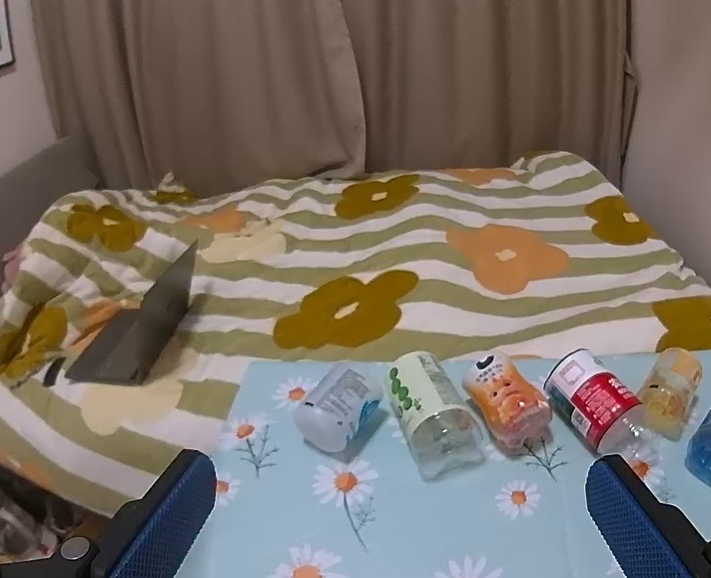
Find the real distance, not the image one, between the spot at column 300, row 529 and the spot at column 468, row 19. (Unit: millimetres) 1526mm
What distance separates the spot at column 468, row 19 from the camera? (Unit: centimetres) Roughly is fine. 127cm
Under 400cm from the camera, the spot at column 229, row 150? Yes
